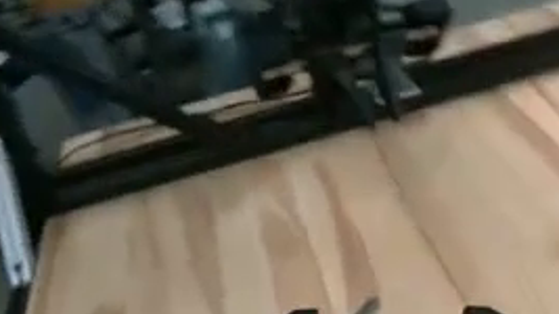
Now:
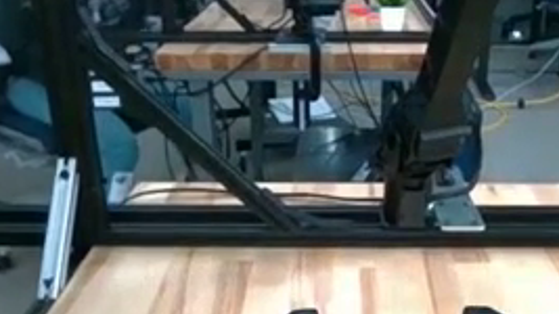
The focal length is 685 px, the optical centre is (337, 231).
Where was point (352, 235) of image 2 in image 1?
[297, 135]
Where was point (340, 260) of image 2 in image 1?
[290, 161]
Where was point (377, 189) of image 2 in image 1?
[303, 80]
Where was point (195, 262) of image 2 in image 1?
[153, 204]
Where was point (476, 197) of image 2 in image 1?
[404, 62]
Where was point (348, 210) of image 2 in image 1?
[282, 109]
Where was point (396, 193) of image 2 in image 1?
[326, 81]
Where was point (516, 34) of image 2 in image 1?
out of view
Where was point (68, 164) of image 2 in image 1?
out of view
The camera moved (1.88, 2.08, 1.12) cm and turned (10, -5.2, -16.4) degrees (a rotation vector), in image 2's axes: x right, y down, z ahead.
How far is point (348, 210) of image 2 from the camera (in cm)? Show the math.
In image 1: (282, 109)
Lens distortion: small
Corrected for the turn = (282, 109) rotated by (-10, 5.2, 16.4) degrees = (363, 227)
Parallax in y = 227 - 210 = 17 px
Pixels from centre = 227 - 231 = -4 px
Depth = (focal length * move down - pixels from centre * move ahead) / parallax = (685 * 2.08 - (-4) * 1.12) / 17 = (1424.8 - (-4.48)) / 17 = 1429.28 / 17 = 84.1 cm
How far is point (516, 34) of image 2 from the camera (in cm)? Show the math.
In image 1: out of view, so can't triangulate
Estimated depth: about 468.8 cm
